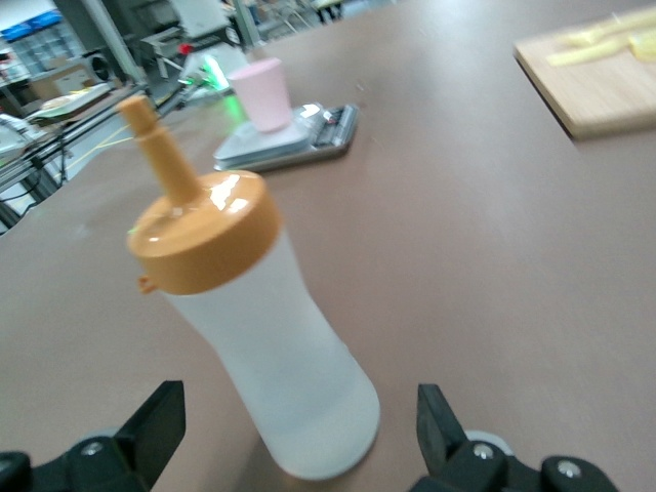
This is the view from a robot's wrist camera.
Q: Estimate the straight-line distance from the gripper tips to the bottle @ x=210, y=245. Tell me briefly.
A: The bottle lies roughly 7.8 centimetres from the fingertips.
